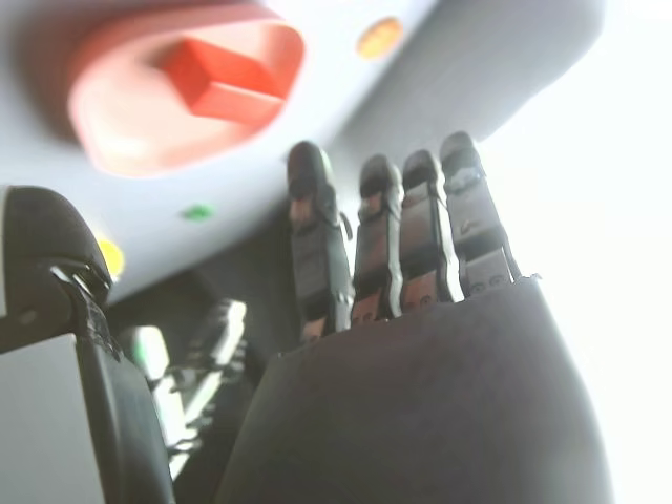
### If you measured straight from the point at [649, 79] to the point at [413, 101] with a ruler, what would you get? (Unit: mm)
roughly 208 millimeters

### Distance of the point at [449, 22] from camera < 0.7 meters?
Yes

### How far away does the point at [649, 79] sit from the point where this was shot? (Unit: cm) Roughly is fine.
The depth is 27 centimeters.

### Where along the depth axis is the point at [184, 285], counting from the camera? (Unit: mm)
Depth: 754 millimeters.

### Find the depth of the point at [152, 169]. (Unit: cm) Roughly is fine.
That's 25 centimeters.

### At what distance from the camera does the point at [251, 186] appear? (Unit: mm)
It's 477 millimeters away.

